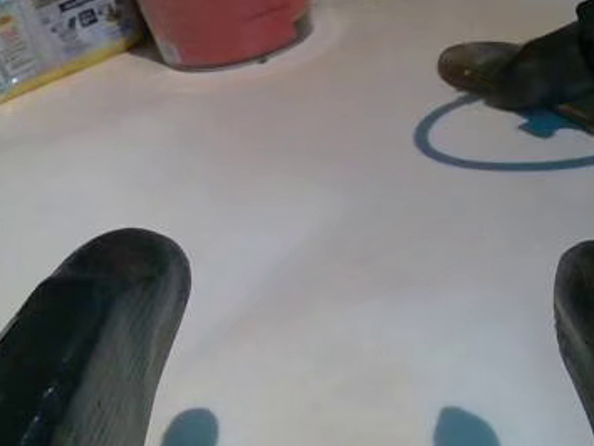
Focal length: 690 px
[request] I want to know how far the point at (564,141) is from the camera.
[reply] Approx. 26.7 centimeters
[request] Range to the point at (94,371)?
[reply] Approx. 7.2 centimeters
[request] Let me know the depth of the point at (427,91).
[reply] Approx. 33.1 centimeters
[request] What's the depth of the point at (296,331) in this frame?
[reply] Approx. 21.3 centimeters
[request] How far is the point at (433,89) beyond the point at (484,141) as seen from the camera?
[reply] Approx. 5.0 centimeters
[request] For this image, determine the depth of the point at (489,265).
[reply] Approx. 21.8 centimeters
